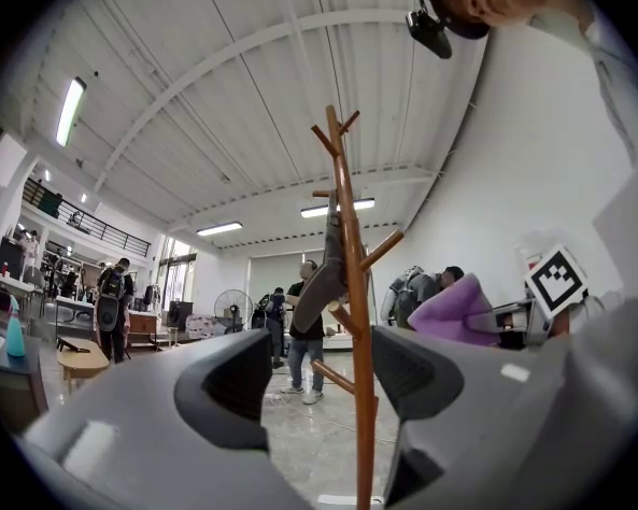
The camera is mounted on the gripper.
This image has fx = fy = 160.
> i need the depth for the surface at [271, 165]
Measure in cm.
Looks like 198.7 cm.
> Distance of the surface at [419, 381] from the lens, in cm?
It's 6.2 cm away.
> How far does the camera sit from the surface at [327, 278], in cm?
I'd say 28.2 cm.
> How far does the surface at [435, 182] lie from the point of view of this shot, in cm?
Looks like 220.2 cm.
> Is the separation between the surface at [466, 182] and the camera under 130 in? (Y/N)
Y.
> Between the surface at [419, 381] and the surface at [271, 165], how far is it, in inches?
Around 95.1 in, point to point.
